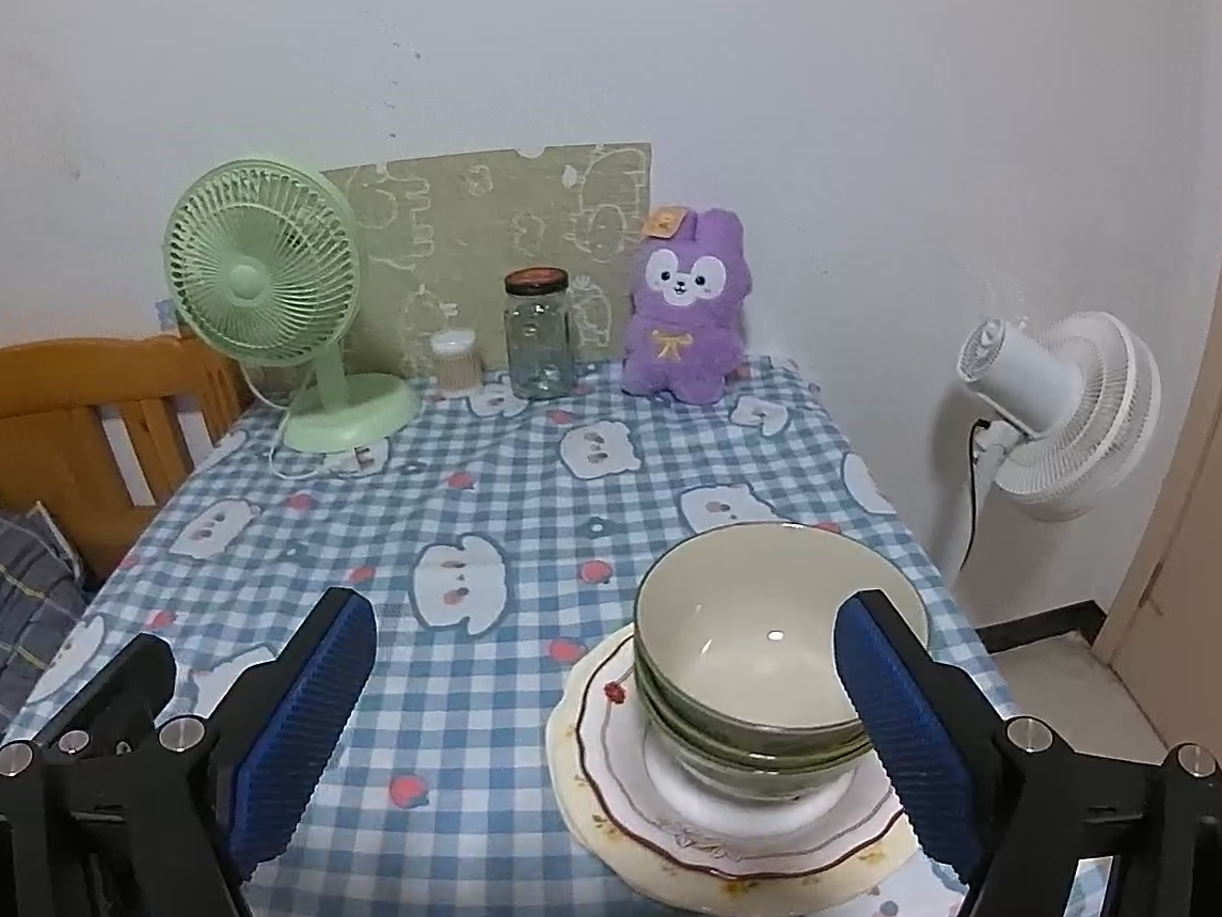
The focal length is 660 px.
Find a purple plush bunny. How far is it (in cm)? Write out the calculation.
Position in the image: (689, 307)
Edges: (676, 401), (701, 210)
Apparent size = √((701 − 676)² + (401 − 210)²) = 193 px
Actual size ≈ 22.4 cm
Depth = focal length × actual size / apparent size = 660 × 22.4 / 193 = 76.6 cm
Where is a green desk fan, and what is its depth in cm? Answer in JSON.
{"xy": [263, 286], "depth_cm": 54.2}
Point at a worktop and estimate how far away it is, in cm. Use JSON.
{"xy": [492, 500], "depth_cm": 58.0}
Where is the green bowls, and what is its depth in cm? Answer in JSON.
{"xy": [775, 649], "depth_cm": 28.7}
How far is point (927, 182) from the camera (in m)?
0.75
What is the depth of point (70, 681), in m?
0.35
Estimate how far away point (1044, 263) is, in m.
0.80
